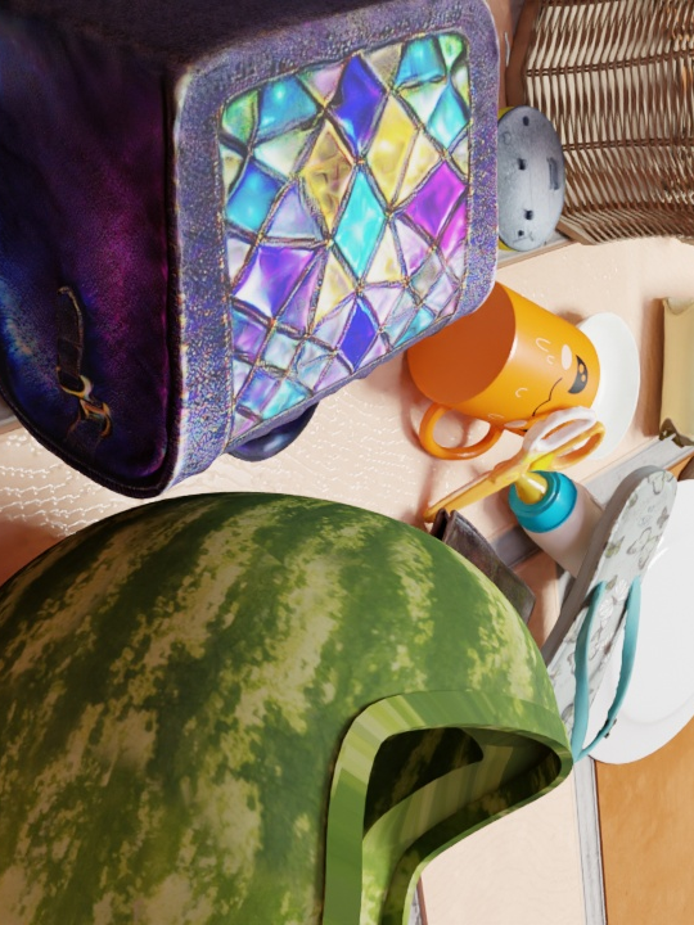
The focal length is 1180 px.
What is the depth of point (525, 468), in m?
0.72
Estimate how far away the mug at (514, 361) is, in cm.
71.4
